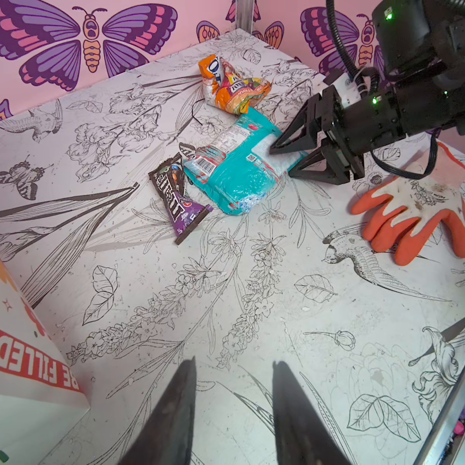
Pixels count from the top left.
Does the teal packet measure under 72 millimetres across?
No.
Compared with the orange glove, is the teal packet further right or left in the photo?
left
